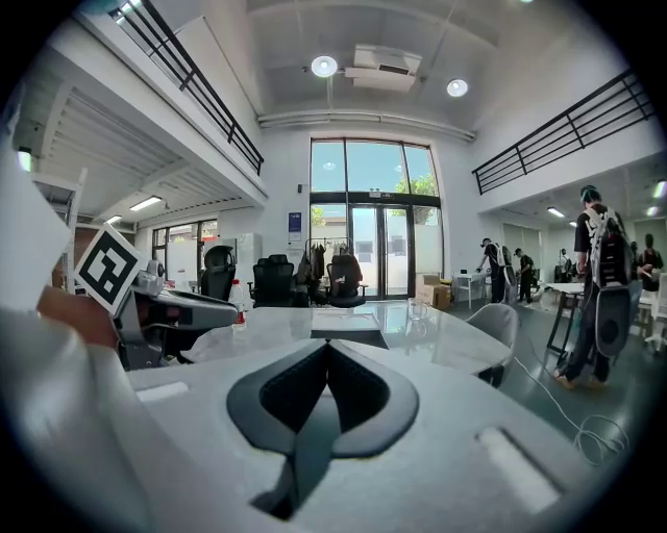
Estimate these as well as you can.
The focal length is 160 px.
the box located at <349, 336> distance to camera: 0.50 m
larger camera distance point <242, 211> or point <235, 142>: point <242, 211>
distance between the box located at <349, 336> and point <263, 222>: 3.59 m
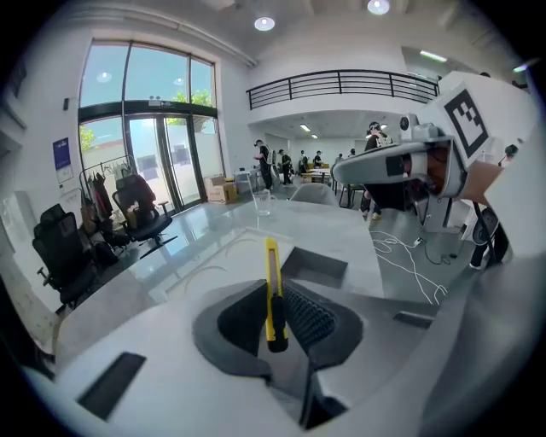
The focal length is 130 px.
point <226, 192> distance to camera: 3.00 m
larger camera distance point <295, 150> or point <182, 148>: point <295, 150>
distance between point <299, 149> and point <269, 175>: 2.68 m
